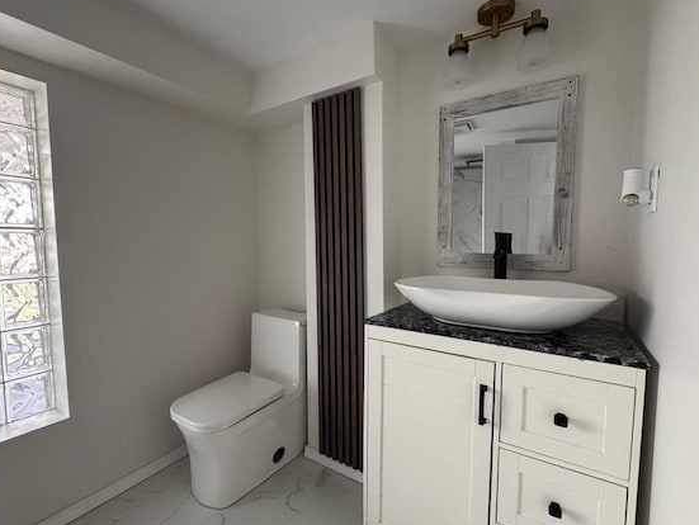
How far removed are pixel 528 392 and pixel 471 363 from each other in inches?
6.7

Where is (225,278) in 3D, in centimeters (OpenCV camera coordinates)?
(-79, 10, 214)

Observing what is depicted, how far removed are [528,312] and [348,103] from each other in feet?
4.02

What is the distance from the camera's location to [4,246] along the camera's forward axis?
1.38m

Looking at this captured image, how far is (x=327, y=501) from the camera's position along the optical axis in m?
1.60

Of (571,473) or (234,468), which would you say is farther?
(234,468)

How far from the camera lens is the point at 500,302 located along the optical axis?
99cm

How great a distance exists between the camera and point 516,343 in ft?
3.20

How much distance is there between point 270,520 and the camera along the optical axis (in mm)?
1485

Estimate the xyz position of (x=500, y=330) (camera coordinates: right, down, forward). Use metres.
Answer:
(0.49, 0.22, 1.08)

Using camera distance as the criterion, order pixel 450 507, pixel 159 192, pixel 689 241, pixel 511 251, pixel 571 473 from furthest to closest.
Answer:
pixel 159 192
pixel 511 251
pixel 450 507
pixel 571 473
pixel 689 241

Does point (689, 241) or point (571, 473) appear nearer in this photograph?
point (689, 241)

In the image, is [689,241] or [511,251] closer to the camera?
[689,241]

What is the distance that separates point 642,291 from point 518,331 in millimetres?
396

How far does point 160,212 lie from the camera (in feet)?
5.87

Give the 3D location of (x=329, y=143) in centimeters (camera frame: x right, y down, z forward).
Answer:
(-10, -60, 168)

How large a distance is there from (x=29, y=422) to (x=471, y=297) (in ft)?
6.12

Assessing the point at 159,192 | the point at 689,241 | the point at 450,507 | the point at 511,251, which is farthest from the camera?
the point at 159,192

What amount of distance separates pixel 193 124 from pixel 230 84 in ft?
1.06

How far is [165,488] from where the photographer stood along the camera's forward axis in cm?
169

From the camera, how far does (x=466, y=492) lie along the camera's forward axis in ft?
3.54

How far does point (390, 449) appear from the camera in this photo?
4.07ft

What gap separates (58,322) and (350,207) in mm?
1393
